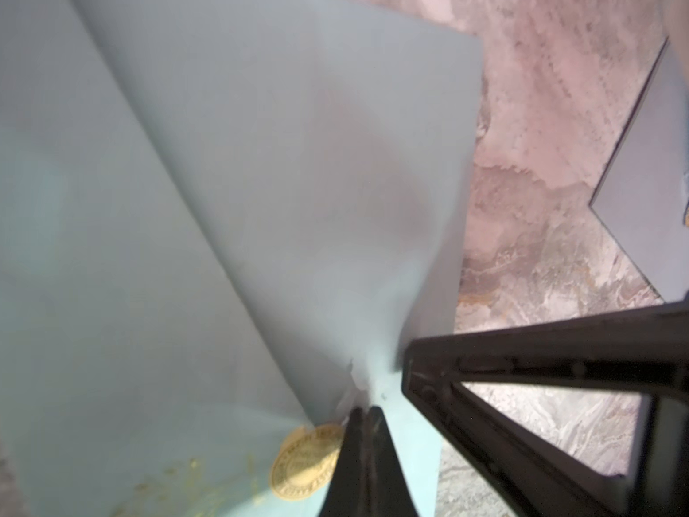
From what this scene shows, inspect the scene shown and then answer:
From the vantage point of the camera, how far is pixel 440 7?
0.07m

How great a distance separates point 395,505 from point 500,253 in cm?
8.4

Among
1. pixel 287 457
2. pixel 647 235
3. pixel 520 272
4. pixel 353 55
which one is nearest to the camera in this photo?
pixel 353 55

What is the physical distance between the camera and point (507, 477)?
0.243 ft

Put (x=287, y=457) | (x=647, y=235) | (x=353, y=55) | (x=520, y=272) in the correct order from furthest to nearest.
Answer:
(x=647, y=235), (x=520, y=272), (x=287, y=457), (x=353, y=55)

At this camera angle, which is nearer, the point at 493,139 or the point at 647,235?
the point at 493,139

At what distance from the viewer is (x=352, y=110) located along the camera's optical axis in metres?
0.07

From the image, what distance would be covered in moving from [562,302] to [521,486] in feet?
0.32

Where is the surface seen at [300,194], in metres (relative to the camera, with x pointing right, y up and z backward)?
(-0.010, 0.014, -0.071)

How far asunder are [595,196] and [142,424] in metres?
0.18

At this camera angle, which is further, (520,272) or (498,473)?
(520,272)

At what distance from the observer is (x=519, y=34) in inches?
3.38

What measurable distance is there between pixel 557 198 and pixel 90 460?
0.525 feet

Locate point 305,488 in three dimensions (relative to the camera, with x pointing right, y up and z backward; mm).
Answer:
(-12, -66, -94)

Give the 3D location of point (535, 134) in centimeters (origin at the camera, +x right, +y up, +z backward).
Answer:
(6.8, 4.1, -10.0)

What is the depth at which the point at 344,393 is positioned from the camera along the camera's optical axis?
9.2 centimetres

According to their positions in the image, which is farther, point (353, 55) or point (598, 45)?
point (598, 45)

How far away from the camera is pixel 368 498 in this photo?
0.206ft

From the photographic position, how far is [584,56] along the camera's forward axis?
0.330 ft

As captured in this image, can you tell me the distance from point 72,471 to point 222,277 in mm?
46

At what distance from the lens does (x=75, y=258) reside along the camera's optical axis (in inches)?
2.26

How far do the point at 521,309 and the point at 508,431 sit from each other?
0.06m

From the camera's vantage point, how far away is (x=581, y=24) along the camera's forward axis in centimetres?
9.6
